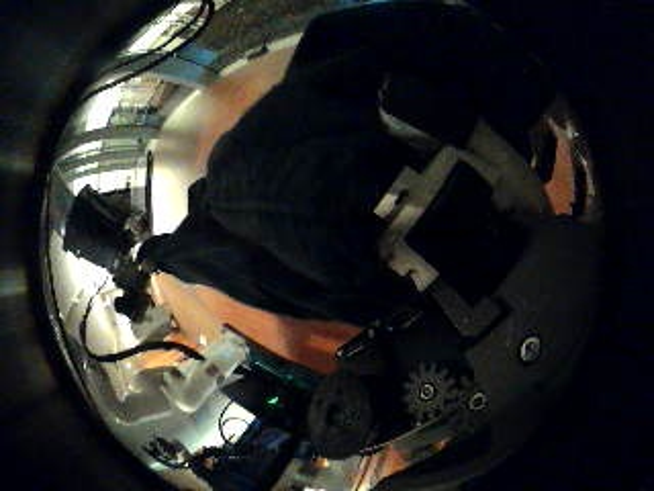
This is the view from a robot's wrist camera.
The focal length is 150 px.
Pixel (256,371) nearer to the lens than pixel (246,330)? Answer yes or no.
No
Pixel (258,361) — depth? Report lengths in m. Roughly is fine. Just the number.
0.43
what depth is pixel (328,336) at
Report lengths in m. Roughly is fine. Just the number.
0.22
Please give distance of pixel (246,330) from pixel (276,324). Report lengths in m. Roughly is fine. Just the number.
0.12
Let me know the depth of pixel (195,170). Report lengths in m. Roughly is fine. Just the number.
0.26
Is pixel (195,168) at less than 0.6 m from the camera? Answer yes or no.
Yes
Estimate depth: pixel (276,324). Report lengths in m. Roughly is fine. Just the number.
0.26
